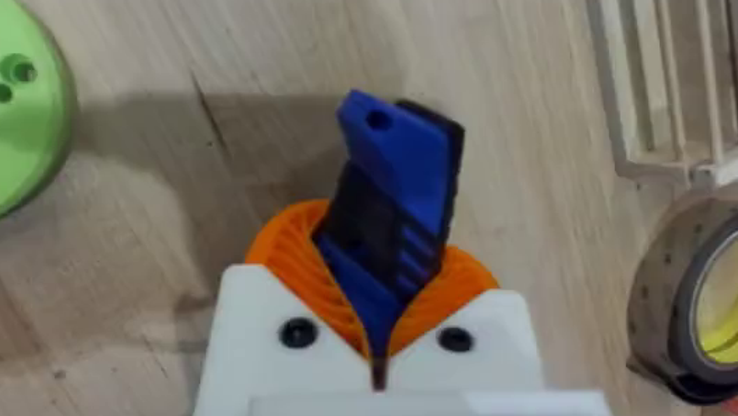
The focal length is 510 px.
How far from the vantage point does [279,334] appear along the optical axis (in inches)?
5.72

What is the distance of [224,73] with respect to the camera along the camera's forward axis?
0.645ft

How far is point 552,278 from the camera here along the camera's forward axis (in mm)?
273

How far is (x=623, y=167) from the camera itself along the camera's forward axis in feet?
0.888

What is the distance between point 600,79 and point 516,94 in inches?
2.01

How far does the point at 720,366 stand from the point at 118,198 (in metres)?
0.326

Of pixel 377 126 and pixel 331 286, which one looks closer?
pixel 331 286

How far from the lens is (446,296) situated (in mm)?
166

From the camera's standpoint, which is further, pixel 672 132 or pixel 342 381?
pixel 672 132

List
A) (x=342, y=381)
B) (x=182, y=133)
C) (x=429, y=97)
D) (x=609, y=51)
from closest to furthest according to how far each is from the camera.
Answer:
(x=342, y=381) → (x=182, y=133) → (x=429, y=97) → (x=609, y=51)

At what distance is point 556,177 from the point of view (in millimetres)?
262

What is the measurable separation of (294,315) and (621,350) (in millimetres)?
232

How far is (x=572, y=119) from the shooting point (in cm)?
25.9

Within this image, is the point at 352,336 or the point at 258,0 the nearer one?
the point at 352,336

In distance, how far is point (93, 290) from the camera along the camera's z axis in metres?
0.193

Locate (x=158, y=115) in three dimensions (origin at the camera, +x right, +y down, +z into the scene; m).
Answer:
(-0.079, -0.035, 0.191)

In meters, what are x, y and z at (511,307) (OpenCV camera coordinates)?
(0.044, 0.031, 0.159)

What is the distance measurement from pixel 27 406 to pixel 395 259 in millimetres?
150

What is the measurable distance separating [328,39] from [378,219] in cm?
8.3

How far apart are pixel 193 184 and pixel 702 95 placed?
0.226m

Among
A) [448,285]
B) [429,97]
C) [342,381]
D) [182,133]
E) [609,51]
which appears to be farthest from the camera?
[609,51]

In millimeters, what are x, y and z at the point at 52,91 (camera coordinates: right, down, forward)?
(-101, -37, 161)

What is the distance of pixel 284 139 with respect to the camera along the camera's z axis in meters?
0.209
